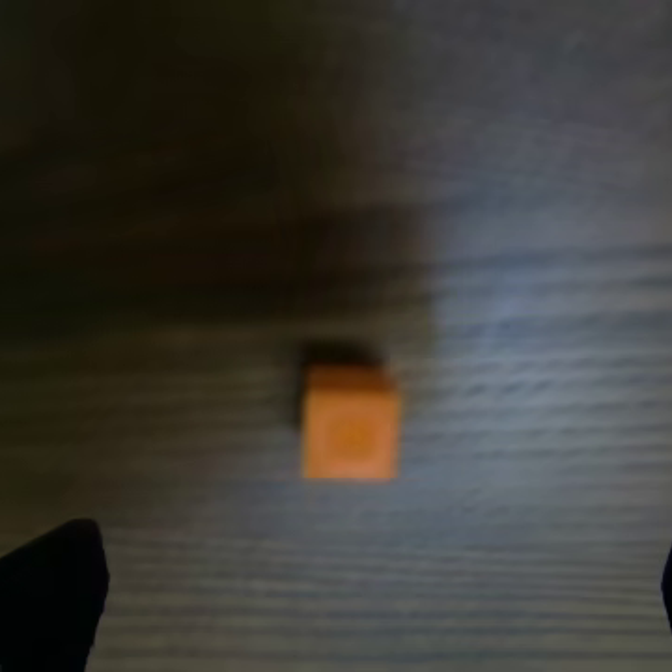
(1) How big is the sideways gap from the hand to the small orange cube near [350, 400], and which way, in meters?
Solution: It's 0.011 m left.
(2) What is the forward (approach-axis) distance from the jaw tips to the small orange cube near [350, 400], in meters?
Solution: 0.078 m.
